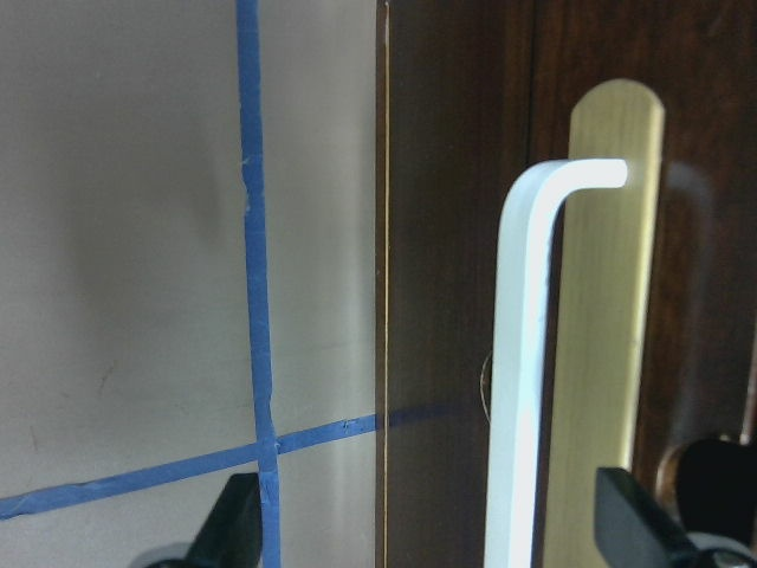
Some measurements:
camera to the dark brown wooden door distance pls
20.0 cm
